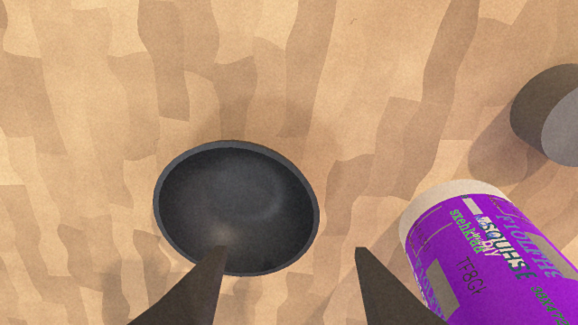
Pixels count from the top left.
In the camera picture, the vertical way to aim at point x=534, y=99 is up.
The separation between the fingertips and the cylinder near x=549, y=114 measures 0.13 m.
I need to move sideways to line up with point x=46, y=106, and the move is 0.13 m left.
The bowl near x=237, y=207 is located 0.10 m from the end effector's fingertips.
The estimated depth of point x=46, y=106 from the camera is 0.18 m.
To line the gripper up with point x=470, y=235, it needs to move 0.08 m right.
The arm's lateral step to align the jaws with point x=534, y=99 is 0.11 m right.
